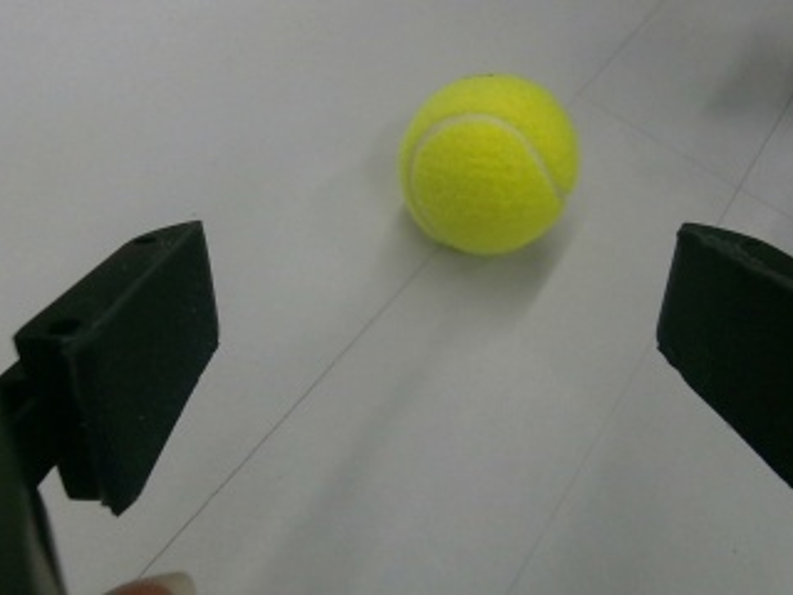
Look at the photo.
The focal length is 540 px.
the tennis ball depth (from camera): 17.8 cm
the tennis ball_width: 6.4 cm
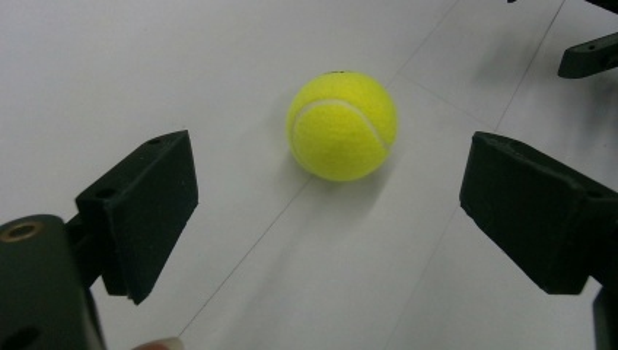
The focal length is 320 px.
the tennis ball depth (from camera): 16.6 cm
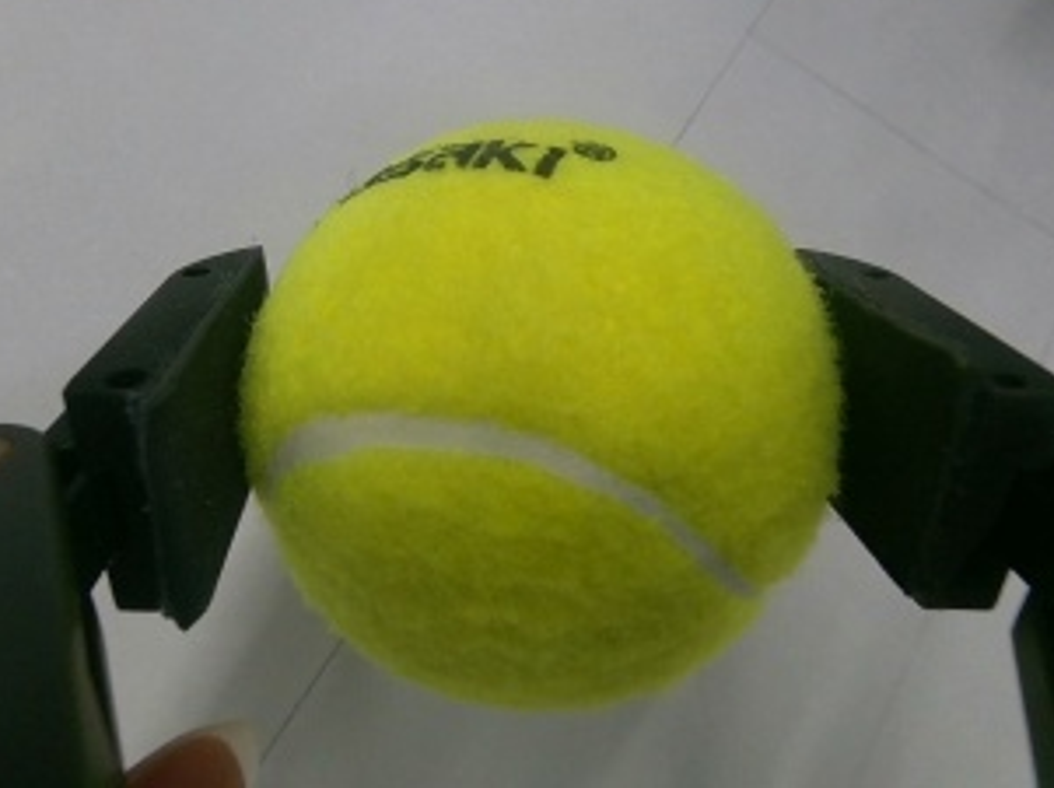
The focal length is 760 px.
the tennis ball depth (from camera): 7.1 cm
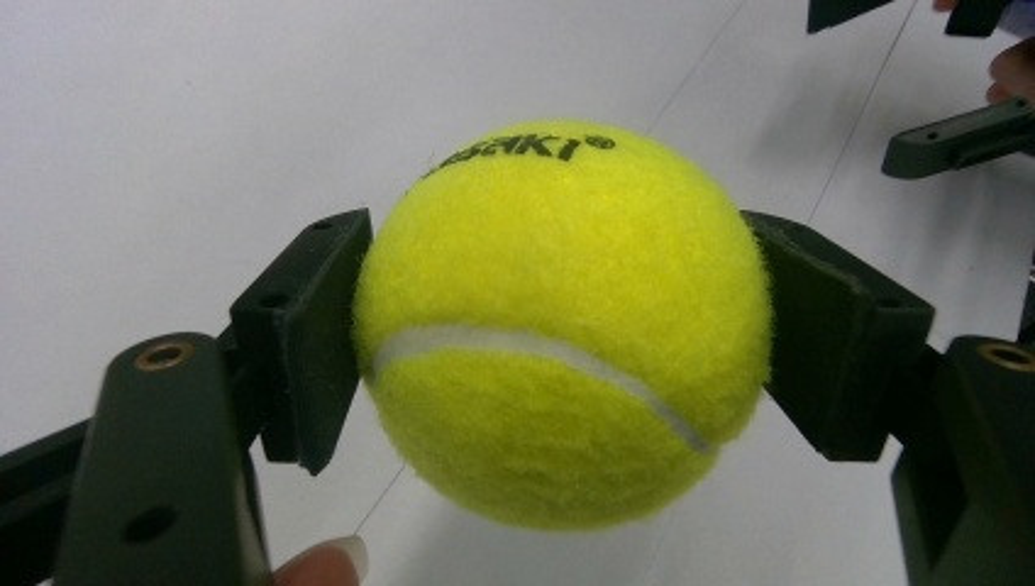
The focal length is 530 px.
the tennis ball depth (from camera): 7.0 cm
